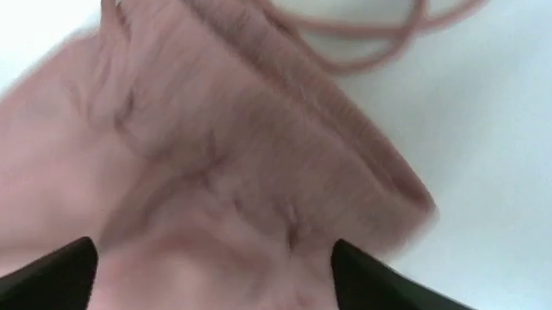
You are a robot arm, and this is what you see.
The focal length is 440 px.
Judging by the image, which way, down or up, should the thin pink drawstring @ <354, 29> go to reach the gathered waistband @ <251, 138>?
down
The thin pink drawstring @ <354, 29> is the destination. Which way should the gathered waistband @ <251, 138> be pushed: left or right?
right
